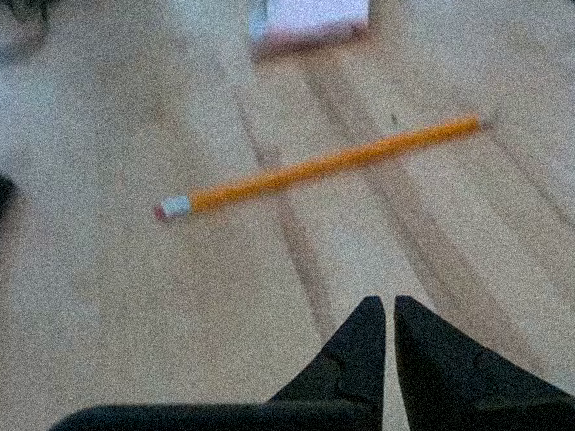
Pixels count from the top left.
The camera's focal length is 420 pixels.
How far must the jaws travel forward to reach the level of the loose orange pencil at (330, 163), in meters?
0.124 meters
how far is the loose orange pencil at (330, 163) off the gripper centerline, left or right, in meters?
0.018 meters left
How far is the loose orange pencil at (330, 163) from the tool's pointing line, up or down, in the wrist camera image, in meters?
0.017 meters up
